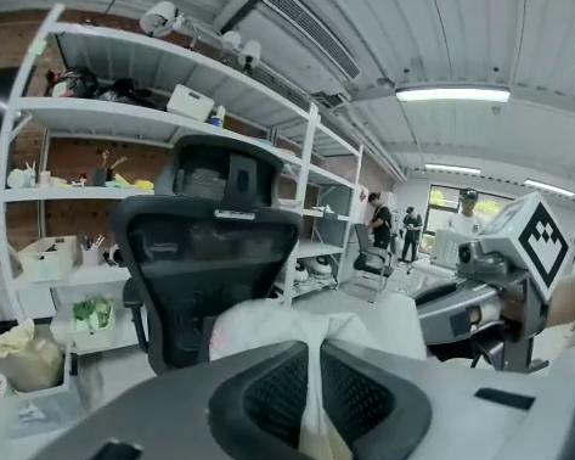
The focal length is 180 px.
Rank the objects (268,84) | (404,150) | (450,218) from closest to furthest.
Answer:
1. (450,218)
2. (268,84)
3. (404,150)

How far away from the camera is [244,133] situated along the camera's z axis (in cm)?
178.1

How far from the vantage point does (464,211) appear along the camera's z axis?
4.397ft

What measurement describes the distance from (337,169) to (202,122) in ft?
7.679

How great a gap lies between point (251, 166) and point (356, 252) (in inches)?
103.37

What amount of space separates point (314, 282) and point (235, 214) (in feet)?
5.719

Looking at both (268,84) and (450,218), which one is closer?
(450,218)

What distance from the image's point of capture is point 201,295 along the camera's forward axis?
0.517 meters

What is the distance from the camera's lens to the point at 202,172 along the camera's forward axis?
0.428m

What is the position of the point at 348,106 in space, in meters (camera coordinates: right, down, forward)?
(0.771, -1.694, 2.183)

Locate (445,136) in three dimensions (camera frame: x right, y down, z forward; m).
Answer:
(2.773, -1.793, 2.465)

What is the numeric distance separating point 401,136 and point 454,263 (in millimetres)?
3177

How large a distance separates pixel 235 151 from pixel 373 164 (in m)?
4.330

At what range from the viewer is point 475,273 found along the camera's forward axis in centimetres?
12.4

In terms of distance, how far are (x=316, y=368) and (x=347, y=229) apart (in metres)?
2.355

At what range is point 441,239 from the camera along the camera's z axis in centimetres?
105.5

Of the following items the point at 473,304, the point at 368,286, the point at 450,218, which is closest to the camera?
the point at 473,304

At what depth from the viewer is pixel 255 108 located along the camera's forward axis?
1476mm

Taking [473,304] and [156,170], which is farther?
[156,170]

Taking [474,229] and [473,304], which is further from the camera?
[474,229]

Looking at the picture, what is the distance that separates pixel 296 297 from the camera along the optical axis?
202.1cm

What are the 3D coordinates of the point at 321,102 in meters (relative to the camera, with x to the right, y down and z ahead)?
(0.419, -1.744, 2.243)

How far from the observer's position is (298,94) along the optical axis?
6.638 ft
